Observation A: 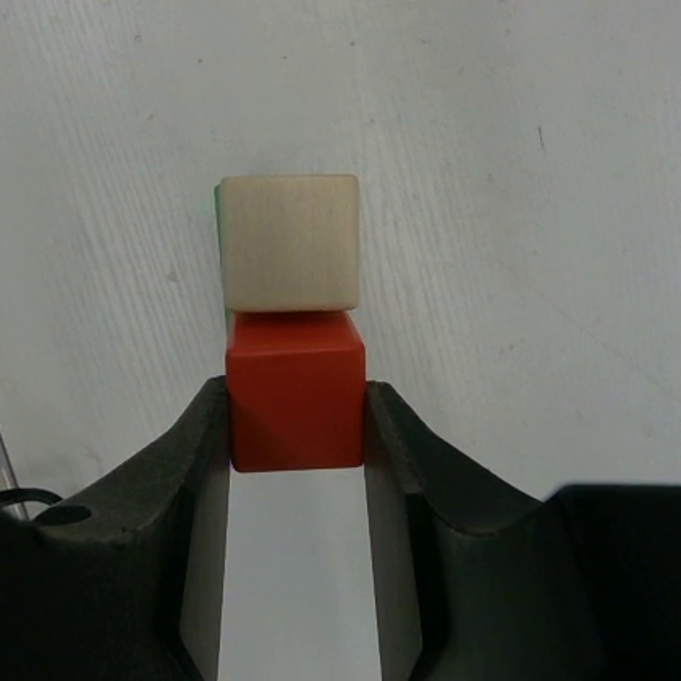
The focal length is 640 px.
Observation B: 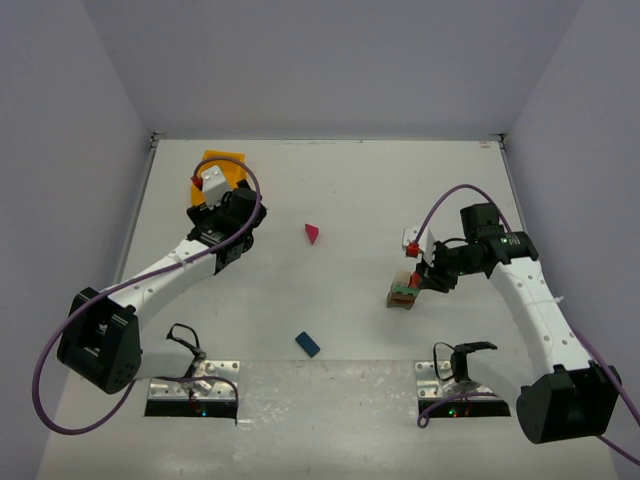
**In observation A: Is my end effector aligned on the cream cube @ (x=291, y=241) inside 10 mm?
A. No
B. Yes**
A. No

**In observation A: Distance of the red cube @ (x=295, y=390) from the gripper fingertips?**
20 mm

